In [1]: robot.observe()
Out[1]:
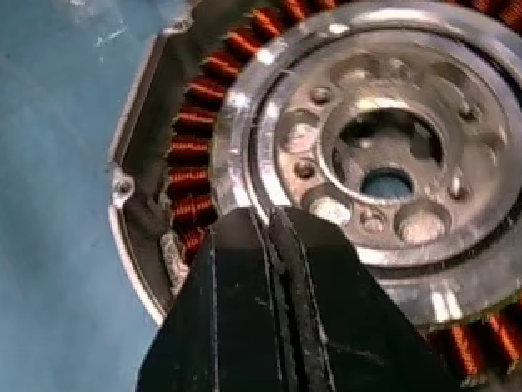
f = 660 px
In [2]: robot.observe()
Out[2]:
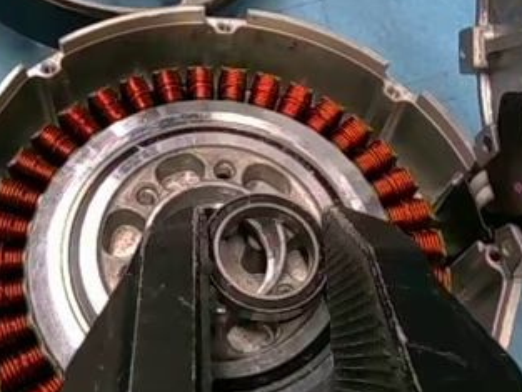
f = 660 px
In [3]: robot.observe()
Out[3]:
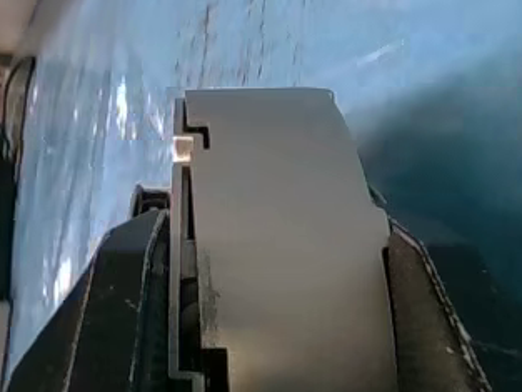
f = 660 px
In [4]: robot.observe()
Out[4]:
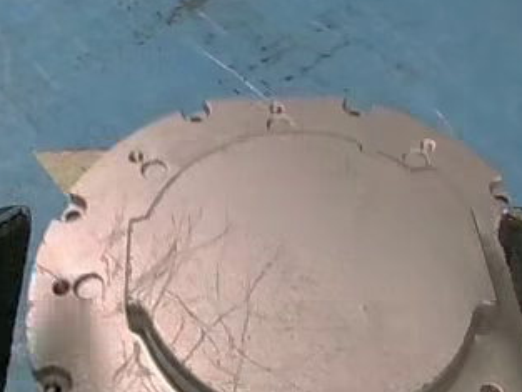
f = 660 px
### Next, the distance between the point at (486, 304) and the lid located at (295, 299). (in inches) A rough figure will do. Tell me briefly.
Just about 1 inch.

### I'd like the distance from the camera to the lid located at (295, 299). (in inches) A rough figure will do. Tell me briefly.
4 inches from the camera.

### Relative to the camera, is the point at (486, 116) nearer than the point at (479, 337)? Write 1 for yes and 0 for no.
0

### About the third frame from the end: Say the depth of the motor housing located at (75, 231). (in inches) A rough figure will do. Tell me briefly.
It's 4 inches away.

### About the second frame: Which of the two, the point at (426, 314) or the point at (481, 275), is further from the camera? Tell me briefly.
Probably the point at (481, 275).

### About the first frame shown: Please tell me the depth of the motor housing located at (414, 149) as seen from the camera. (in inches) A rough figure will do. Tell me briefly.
About 5 inches.

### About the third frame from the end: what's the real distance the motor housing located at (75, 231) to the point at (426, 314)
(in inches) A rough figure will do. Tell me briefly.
It's about 2 inches.

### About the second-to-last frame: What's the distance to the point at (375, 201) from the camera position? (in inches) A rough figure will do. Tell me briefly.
The point at (375, 201) sits about 4 inches away.

